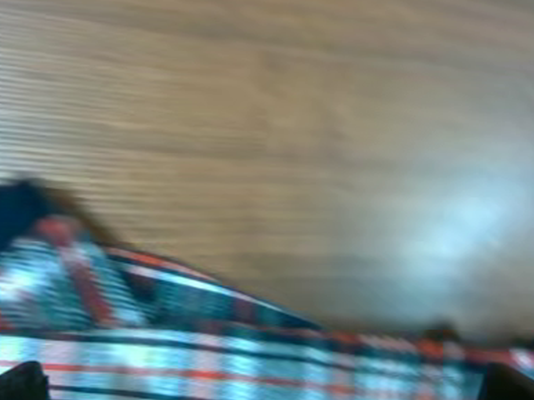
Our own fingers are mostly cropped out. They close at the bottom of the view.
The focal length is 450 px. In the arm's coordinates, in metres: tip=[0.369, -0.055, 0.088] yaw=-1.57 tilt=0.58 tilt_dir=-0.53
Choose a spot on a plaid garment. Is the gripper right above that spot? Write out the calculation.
Plaid garment: pixel (203, 384)
Where the gripper would land: (189, 312)
Error right in the picture ≈ 0.006 m
Error up in the picture ≈ -0.031 m
Picture right, in the arm's axes = (cos(yaw), sin(yaw)) = (cos(-1.57), sin(-1.57)) = (0.001, -1.000)
Picture up, in the arm's axes = (-sin(yaw), cos(yaw)) = (1.000, 0.001)
Move = error right × picture right + error up × picture up = 0.006 × (0.001, -1.000) + (-0.031) × (1.000, 0.001) = (-0.031, -0.006) m
Target = tip + move = (0.369, -0.055) + (-0.031, -0.006) = (0.338, -0.061) m
Length of the move = √((-0.031)² + (-0.006)²) = 0.032 m
Lined up (within 0.02 m)? 0.032 ≥ 0.02, so no
